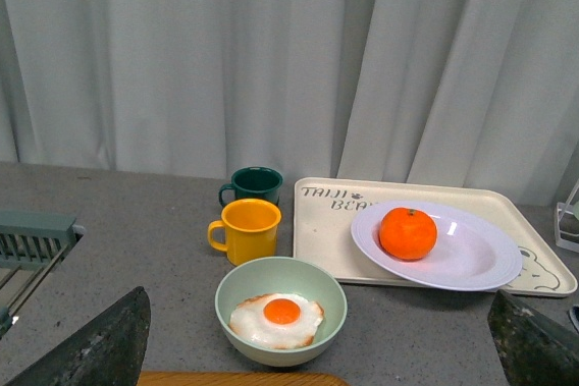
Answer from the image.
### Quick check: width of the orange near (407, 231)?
7.4 cm

